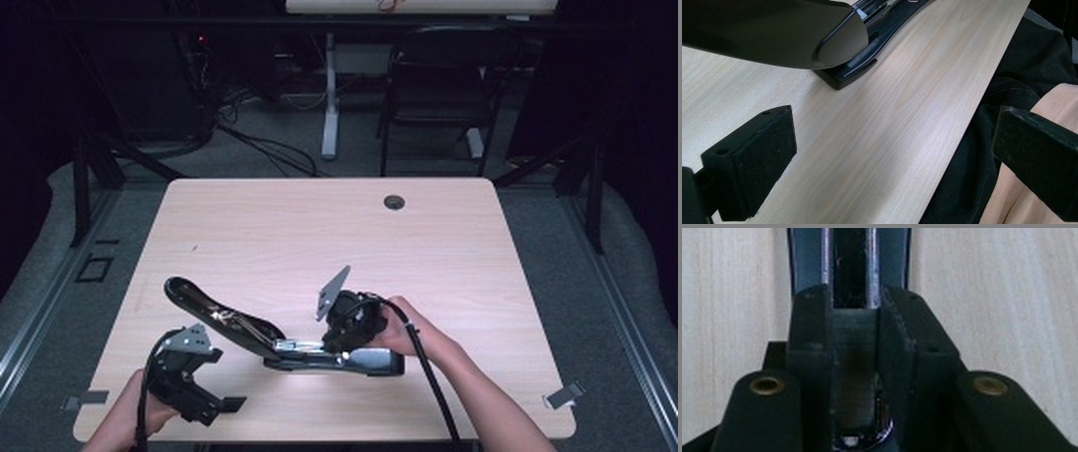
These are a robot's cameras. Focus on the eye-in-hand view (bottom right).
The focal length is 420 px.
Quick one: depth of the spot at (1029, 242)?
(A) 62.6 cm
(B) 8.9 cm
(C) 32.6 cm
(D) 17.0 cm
(D) 17.0 cm
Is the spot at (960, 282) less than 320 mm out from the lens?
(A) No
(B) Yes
(B) Yes
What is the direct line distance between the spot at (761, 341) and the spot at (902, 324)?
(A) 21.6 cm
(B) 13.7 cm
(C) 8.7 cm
(C) 8.7 cm
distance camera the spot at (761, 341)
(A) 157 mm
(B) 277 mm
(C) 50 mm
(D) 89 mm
(A) 157 mm
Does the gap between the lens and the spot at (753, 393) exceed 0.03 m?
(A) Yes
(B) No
(A) Yes
